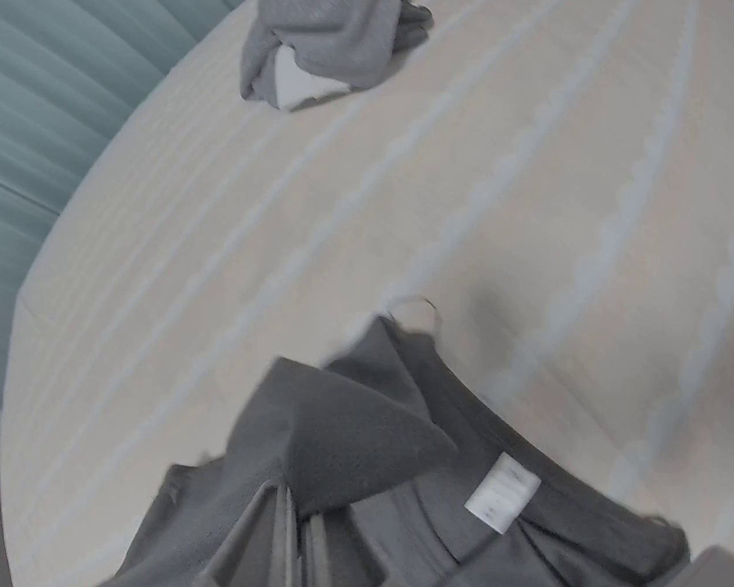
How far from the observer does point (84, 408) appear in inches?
10.06

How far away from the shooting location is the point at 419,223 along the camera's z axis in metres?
0.196

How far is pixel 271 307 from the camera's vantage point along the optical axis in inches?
8.24

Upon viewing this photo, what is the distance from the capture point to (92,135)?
823 millimetres

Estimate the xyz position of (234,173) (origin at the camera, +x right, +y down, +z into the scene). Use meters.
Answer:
(-0.139, -0.135, 0.297)

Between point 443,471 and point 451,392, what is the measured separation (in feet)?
0.128

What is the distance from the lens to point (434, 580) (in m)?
0.110

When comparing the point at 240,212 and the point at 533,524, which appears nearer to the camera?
the point at 533,524

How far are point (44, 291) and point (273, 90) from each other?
0.809 meters

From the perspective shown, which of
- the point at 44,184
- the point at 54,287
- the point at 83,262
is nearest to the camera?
the point at 83,262

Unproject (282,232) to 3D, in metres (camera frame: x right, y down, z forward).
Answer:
(-0.066, -0.050, 0.234)

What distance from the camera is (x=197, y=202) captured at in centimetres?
30.5

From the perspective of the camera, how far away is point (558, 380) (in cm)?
13.8

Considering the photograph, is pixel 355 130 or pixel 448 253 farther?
pixel 355 130

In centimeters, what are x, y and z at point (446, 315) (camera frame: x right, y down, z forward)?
(4.4, 1.2, 16.9)

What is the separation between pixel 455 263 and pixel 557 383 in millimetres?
84

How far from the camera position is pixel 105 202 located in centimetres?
48.4

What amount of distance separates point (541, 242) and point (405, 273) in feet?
0.265

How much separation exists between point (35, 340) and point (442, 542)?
34.19 inches

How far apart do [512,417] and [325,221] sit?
17.4 centimetres

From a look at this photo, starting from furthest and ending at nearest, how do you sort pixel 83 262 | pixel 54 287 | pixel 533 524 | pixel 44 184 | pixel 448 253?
1. pixel 44 184
2. pixel 54 287
3. pixel 83 262
4. pixel 448 253
5. pixel 533 524

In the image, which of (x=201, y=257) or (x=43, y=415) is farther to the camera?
(x=43, y=415)

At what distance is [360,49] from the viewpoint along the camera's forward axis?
23.4 centimetres
